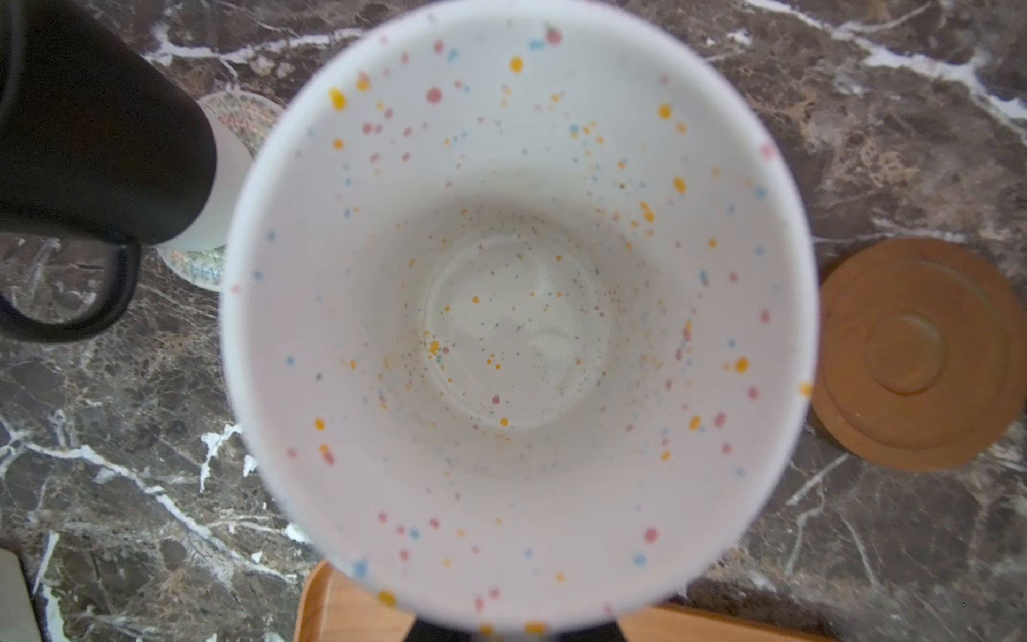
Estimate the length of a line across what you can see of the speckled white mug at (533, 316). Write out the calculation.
True size: about 8.8 cm
Edge pixels: (222, 316), (816, 316)
Size in the image = 816 - 222 = 594 px
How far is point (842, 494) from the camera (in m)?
0.19
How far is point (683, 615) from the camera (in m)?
0.19
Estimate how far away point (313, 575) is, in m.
0.19
